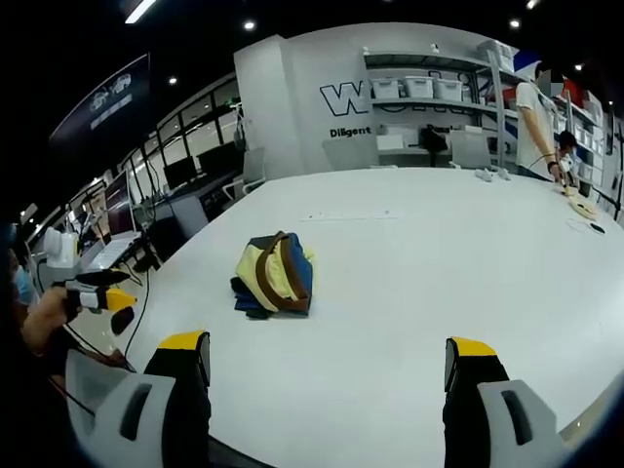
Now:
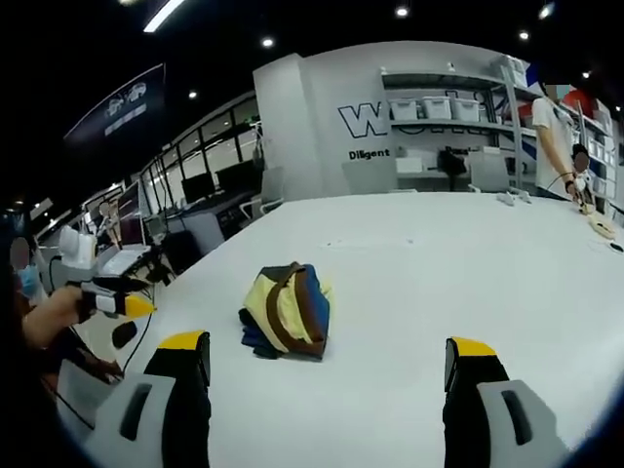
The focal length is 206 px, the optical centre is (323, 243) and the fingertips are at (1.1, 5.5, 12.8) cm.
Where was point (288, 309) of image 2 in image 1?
[275, 273]
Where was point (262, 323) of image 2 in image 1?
[253, 287]
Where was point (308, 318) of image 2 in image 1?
[294, 279]
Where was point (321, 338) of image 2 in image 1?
[306, 296]
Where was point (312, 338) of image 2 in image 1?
[298, 296]
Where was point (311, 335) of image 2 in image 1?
[297, 294]
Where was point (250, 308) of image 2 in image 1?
[241, 276]
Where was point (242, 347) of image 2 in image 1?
[235, 312]
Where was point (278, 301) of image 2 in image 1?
[266, 266]
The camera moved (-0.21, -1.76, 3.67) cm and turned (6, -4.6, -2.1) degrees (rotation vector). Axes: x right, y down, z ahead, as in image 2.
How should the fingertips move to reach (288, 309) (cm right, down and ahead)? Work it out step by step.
Same point in image 1: (275, 273)
Lens distortion: too large to triangulate
Estimated depth: about 29.9 cm
Right of the camera: about -5.4 cm
Down from the camera: about 10.0 cm
Offset = (right, down, depth) - fingertips = (-5.4, 10.0, 29.9) - (1.1, 5.5, 12.8) = (-6.5, 4.5, 17.1) cm
Would the fingertips close on that exact spot? no
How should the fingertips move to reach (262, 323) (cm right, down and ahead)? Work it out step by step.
Same point in image 1: (253, 287)
Lens distortion: too large to triangulate
Estimated depth: about 29.2 cm
Right of the camera: about -9.4 cm
Down from the camera: about 12.3 cm
Offset = (right, down, depth) - fingertips = (-9.4, 12.3, 29.2) - (1.1, 5.5, 12.8) = (-10.5, 6.8, 16.4) cm
Would the fingertips close on that exact spot? no
